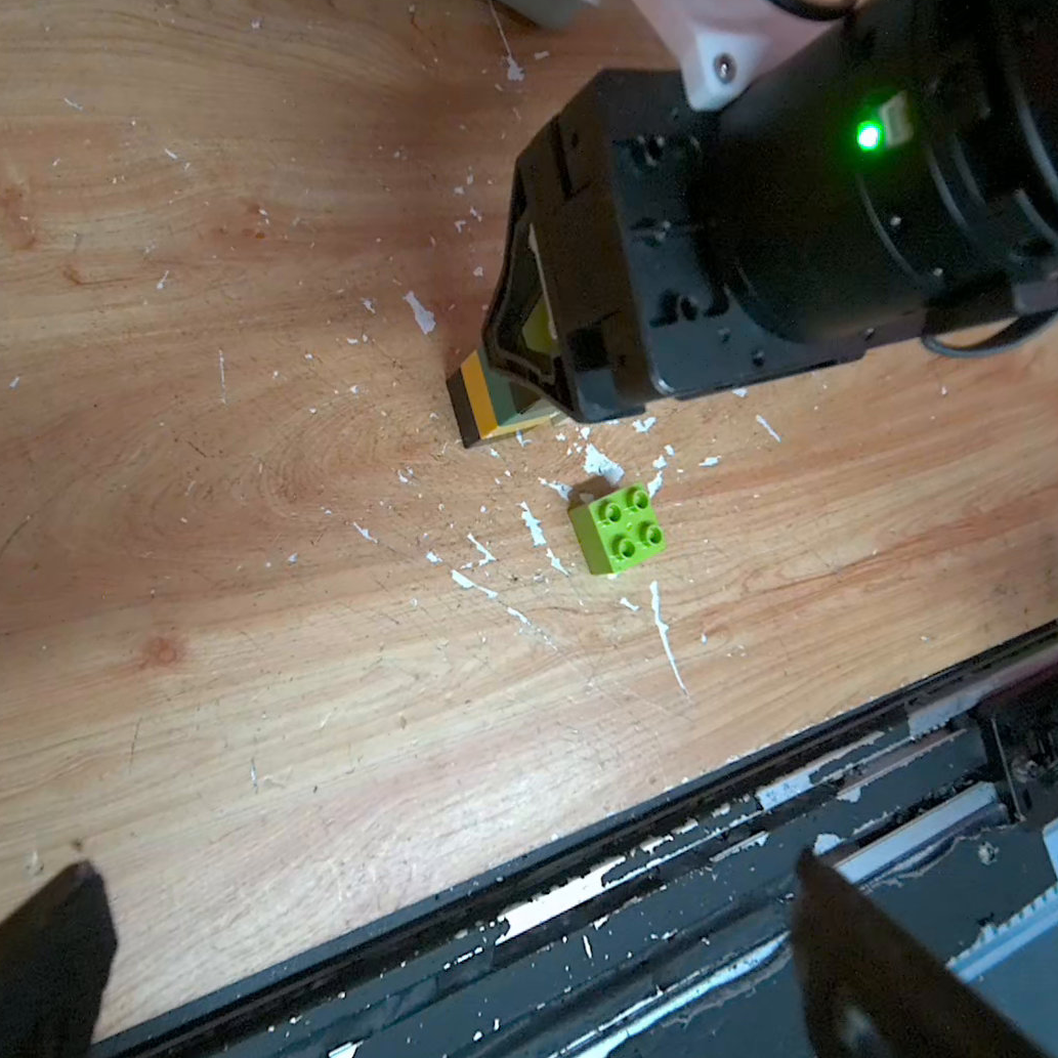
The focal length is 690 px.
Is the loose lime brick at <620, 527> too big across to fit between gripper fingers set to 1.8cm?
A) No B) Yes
B
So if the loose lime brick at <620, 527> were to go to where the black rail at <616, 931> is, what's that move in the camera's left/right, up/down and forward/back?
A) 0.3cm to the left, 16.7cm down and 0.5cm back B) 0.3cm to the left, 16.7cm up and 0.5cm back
A
